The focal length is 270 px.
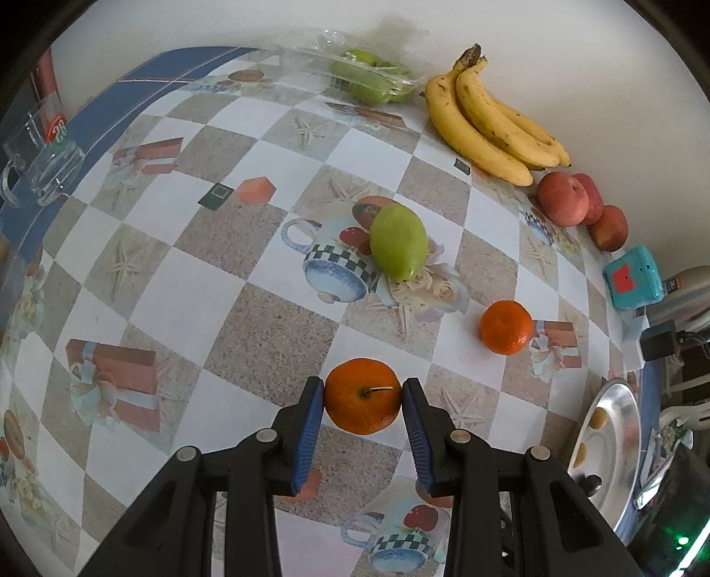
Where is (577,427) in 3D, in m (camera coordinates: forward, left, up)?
(0.197, -0.227, -0.119)

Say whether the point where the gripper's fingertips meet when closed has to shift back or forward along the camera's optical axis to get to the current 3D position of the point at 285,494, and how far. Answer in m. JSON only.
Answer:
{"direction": "back", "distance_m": 0.067}

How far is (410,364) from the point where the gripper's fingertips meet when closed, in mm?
55

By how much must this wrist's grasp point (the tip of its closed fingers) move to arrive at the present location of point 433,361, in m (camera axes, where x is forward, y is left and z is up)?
(0.049, -0.051, 0.001)

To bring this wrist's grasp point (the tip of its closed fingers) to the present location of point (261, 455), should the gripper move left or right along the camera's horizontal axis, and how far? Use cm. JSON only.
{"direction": "left", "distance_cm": 2.8}

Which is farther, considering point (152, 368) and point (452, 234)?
point (452, 234)

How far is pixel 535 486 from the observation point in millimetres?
51

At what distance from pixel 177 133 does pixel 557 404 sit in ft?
1.472

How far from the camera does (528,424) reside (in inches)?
7.21

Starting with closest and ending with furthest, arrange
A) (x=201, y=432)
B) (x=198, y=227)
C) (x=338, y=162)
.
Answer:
(x=201, y=432)
(x=198, y=227)
(x=338, y=162)

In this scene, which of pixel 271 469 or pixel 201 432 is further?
pixel 201 432

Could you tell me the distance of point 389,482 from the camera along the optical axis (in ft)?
0.483

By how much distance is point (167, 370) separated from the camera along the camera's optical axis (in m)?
0.134

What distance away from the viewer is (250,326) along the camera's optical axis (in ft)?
0.513

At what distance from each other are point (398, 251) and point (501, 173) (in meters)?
0.202

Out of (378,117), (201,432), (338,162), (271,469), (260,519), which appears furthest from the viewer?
(378,117)

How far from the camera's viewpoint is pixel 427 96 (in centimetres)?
23.1

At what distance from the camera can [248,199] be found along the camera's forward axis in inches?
7.11

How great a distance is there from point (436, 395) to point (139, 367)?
197 mm

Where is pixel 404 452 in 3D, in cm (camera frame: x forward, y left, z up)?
(15.5, -2.8, -8.9)

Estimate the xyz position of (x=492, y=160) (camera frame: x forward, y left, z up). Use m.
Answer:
(0.243, -0.147, 0.170)

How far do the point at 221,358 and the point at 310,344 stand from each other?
5.6 cm

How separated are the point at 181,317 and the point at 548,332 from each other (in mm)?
302

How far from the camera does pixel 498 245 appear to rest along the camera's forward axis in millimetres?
226

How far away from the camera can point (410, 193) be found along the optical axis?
21.7cm

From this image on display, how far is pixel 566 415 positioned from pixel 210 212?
14.18 inches

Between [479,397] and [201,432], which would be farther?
[479,397]
